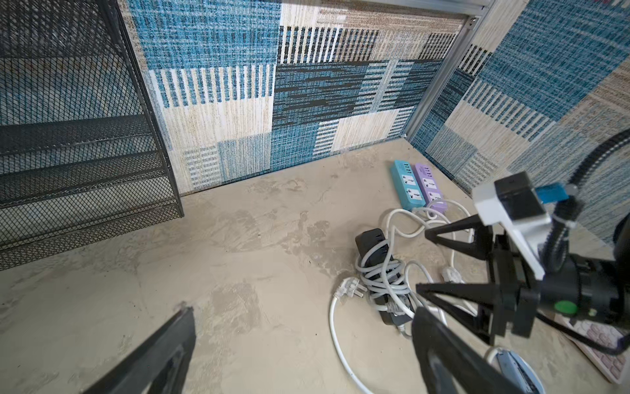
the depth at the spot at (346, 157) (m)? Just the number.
0.677
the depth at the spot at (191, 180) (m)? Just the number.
0.477
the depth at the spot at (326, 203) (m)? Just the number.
0.551
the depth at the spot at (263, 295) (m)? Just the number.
0.393
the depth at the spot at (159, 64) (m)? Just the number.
0.316
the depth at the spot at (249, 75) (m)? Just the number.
0.397
